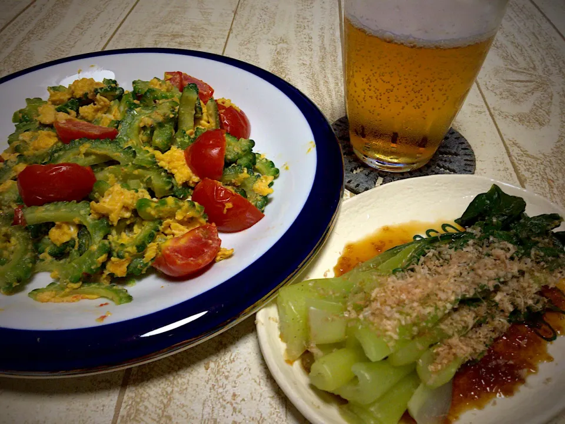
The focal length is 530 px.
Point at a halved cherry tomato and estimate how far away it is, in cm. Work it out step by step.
Pixel: (55, 183)
Edges: (17, 186), (95, 179)
Size in pixels = √((95 − 17)² + (186 − 179)²) = 78 px
Physical size ≈ 4.3 cm
Distance from the camera = focal length × physical size ÷ size in pixels = 530 × 4.3 ÷ 78 = 29.2 cm
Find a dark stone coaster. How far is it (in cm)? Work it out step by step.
Pixel: (438, 164)
Edges: (344, 164), (474, 158)
Size in pixels = √((474 − 344)² + (164 − 158)²) = 130 px
Physical size ≈ 9.2 cm
Distance from the camera = focal length × physical size ÷ size in pixels = 530 × 9.2 ÷ 130 = 37.5 cm
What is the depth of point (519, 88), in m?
0.47
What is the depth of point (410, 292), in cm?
25.7
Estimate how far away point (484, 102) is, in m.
0.45
